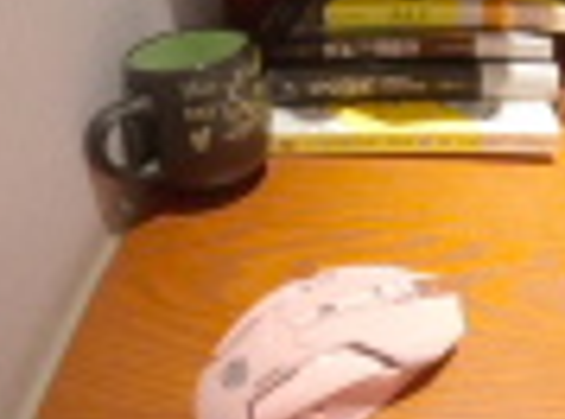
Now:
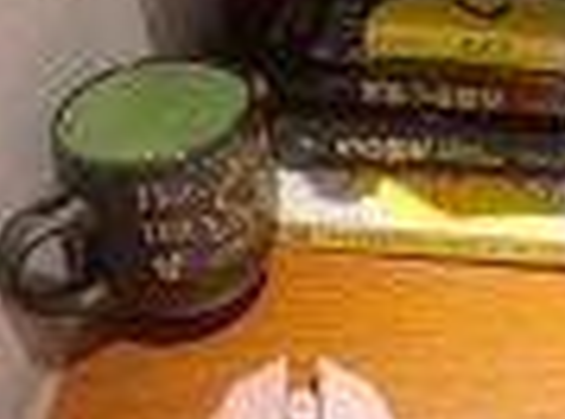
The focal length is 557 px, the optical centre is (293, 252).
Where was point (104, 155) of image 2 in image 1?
[158, 66]
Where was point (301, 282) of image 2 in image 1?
[289, 175]
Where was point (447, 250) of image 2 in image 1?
[390, 147]
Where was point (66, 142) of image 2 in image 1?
[133, 65]
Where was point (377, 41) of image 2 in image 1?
[332, 17]
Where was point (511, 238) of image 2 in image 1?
[434, 134]
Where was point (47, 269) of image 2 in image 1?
[117, 158]
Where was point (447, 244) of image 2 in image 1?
[389, 142]
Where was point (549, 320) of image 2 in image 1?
[468, 185]
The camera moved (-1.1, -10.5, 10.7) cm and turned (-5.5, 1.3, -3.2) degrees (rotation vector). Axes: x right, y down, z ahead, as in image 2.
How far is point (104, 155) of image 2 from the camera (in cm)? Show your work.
Same point in image 1: (158, 66)
Lens distortion: too large to triangulate
Depth by eye ≈ 18.6 cm
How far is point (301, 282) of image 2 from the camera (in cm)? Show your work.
Same point in image 1: (289, 175)
Lens distortion: small
Corrected for the turn = (289, 175) rotated by (5.5, -1.3, 3.2) degrees = (282, 119)
Shift in y = 119 - 282 = -163 px
Pixels from centre = 119 - 252 = -133 px
Depth = (focal length × move down - pixels from centre × move ahead) / shift = (557 × (-10.5) - (-133) × 10.7) / (-163) = (-5848.5 - (-1423.1)) / (-163) = -4425.4 / (-163) = 27.1 cm
